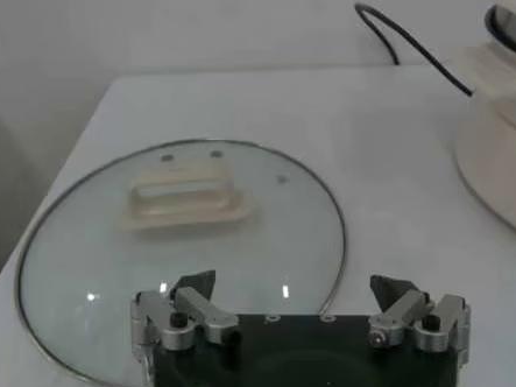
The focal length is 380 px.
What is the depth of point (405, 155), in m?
0.441
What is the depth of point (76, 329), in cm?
27.3
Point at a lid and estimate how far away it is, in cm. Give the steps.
Pixel: (195, 206)
Endpoints: (23, 321), (326, 188)
Apparent size = sqrt((326 - 23)**2 + (321 - 188)**2) = 331 px
True size ~ 27.9 cm
Depth = focal length * true size / apparent size = 380 * 27.9 / 331 = 32.0 cm
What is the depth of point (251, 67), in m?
0.608
